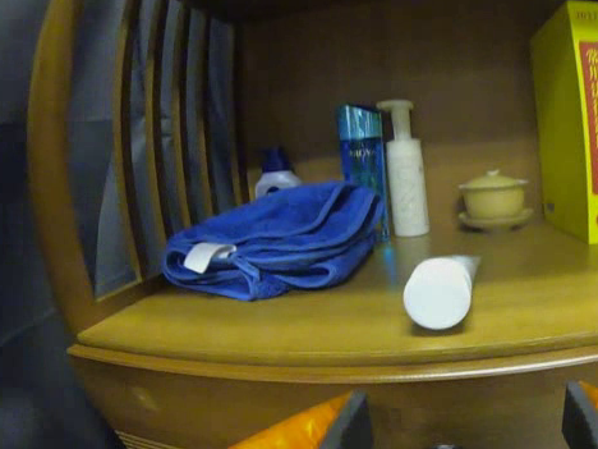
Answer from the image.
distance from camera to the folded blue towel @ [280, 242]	36cm
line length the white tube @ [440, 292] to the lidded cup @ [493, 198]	27cm
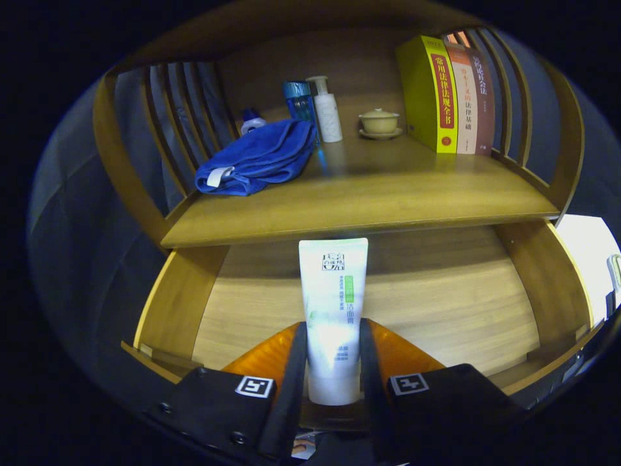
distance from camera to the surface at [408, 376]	6cm
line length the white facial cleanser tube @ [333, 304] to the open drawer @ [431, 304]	20cm
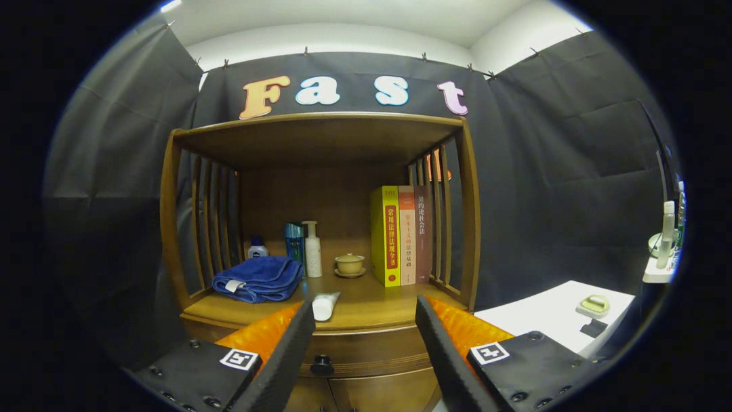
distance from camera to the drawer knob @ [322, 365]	29cm
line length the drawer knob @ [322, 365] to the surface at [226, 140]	56cm
